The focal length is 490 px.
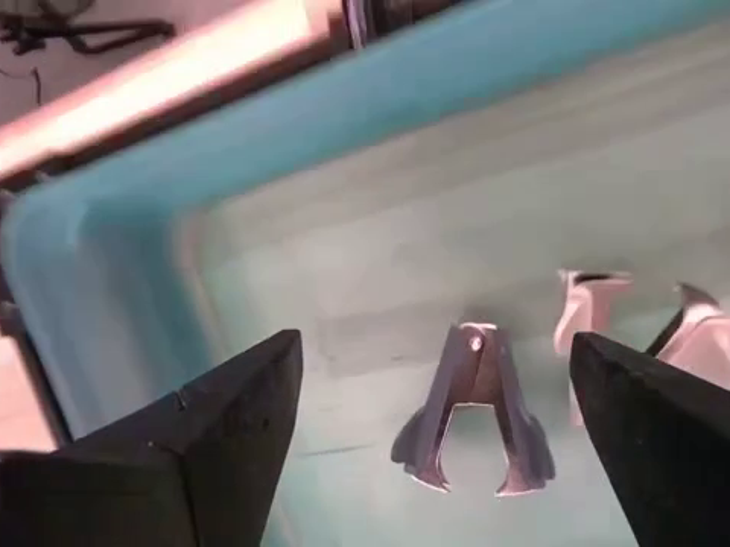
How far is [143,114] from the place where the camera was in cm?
19.0

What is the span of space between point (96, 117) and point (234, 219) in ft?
0.222

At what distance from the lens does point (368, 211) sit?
0.577 ft

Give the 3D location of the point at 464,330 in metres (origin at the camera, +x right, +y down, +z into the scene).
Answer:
(0.034, 0.019, 0.166)

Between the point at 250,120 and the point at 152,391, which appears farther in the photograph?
the point at 152,391

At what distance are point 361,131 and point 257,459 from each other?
11.1 centimetres

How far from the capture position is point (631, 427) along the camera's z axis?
81mm

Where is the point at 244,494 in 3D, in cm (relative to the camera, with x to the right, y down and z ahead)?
(-1.9, 3.5, 7.8)

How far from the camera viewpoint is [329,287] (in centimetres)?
18.6

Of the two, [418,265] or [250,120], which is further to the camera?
[418,265]

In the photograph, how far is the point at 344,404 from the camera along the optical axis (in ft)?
0.632

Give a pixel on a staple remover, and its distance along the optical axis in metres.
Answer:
(476, 377), 0.162 metres

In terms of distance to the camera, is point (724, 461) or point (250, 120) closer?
point (724, 461)

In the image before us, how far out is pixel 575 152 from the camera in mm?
152

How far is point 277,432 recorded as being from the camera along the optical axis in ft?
0.300

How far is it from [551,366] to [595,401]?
0.249 feet

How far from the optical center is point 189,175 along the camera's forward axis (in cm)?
15.4
